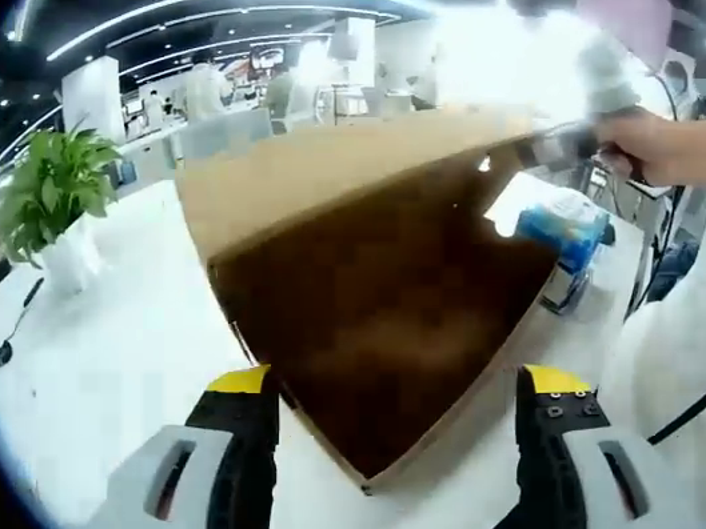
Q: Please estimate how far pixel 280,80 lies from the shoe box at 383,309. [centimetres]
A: About 271.5 centimetres apart.
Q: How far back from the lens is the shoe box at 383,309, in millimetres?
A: Looks like 321 millimetres.
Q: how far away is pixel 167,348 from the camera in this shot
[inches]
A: Estimated at 11.6 inches.
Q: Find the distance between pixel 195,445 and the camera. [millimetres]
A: Looks like 57 millimetres.
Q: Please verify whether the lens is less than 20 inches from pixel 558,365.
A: Yes.
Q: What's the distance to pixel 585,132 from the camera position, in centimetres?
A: I'd estimate 15.7 centimetres.
